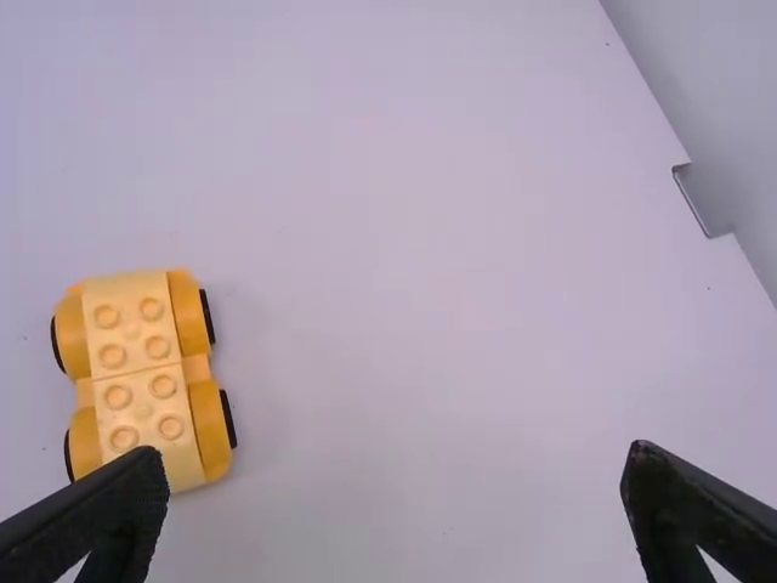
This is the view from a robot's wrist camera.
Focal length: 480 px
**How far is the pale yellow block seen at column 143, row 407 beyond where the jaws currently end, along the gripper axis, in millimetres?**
70 millimetres

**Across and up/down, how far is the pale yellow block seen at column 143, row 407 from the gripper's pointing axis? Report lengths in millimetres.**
93 millimetres to the left, 41 millimetres down

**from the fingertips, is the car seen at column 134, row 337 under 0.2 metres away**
Yes

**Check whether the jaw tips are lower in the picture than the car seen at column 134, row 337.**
Yes

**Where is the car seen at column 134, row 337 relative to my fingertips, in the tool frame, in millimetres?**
100 millimetres to the left, 21 millimetres down, 88 millimetres forward

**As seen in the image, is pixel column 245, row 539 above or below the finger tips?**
Below

